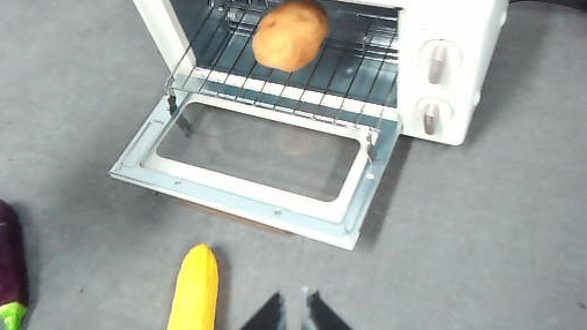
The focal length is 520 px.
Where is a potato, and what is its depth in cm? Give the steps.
Pixel: (290, 35)
Endpoints: (260, 21), (321, 48)
Size in pixels = sqrt((321 - 260)^2 + (48 - 21)^2) = 67 px
Physical size ≈ 6.8 cm
Distance from the camera = focal length * physical size / size in pixels = 520 * 6.8 / 67 = 52.8 cm
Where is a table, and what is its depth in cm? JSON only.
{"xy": [520, 262], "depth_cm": 51.8}
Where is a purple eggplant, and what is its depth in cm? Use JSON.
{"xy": [2, 262], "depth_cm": 56.6}
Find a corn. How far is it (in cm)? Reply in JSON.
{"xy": [191, 312], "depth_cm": 49.9}
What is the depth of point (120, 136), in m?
0.673
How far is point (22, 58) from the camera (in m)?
0.772
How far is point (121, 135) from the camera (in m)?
0.674
